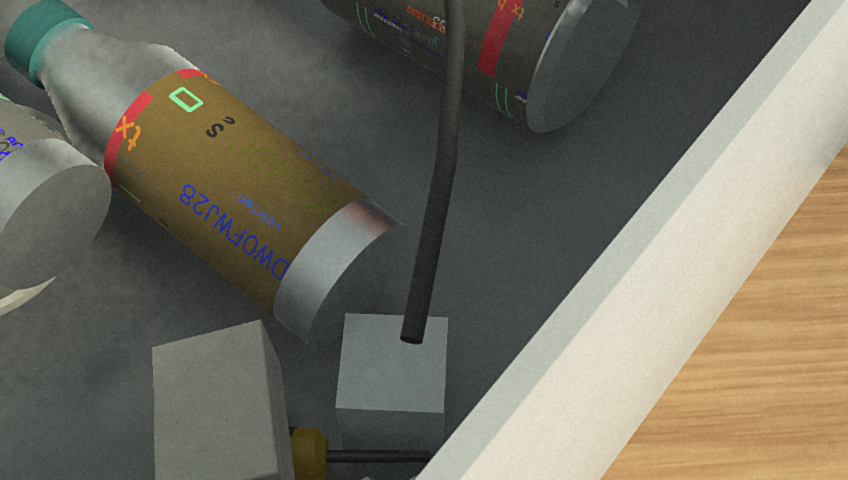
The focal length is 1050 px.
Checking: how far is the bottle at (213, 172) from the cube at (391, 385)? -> Going straight from the bottle at (213, 172) to the cube at (391, 385) covers 8.8 cm.
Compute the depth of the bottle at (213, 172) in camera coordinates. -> Along the camera's viewing axis, the bottle at (213, 172) is 33.1 cm out.
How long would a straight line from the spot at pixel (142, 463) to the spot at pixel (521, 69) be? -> Measured point to point, the spot at pixel (142, 463) and the spot at pixel (521, 69) are 18.3 cm apart.
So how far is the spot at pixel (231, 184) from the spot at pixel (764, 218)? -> Straight-line distance, the spot at pixel (231, 184) to the spot at pixel (764, 218): 16.4 cm.
